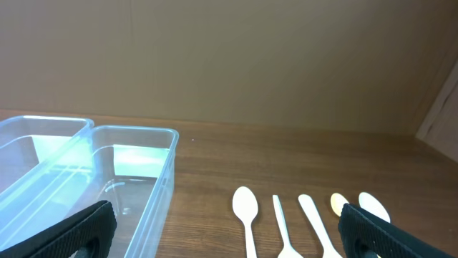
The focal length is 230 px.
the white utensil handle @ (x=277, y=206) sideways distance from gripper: Right 77 mm.
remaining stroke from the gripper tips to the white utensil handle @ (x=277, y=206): 206 mm.
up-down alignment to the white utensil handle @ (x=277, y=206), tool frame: Down 189 mm.
